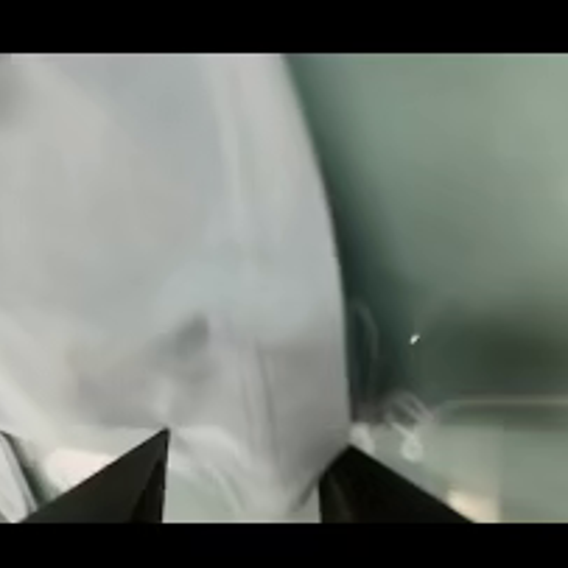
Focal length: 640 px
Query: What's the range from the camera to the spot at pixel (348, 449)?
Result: ~18.2 centimetres
